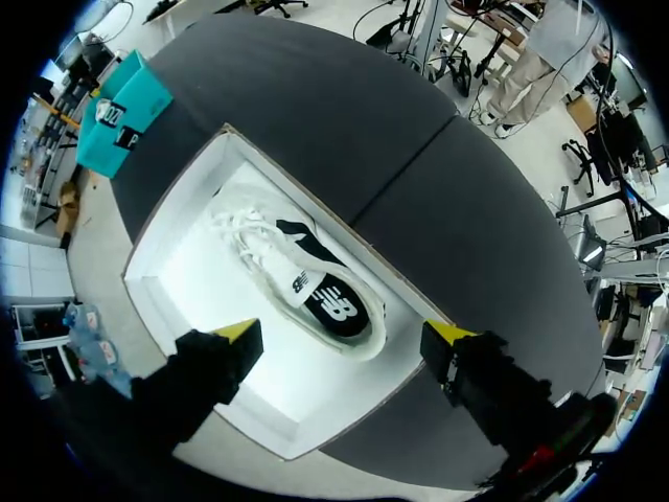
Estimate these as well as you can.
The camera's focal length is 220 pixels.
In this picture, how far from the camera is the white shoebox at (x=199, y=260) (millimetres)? 312 mm
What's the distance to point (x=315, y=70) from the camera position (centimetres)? 35.3 cm
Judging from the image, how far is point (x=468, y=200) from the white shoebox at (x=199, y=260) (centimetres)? 46.4 cm
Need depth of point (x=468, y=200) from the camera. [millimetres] 323 mm
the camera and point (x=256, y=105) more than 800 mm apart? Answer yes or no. no
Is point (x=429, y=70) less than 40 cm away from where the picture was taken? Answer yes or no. no
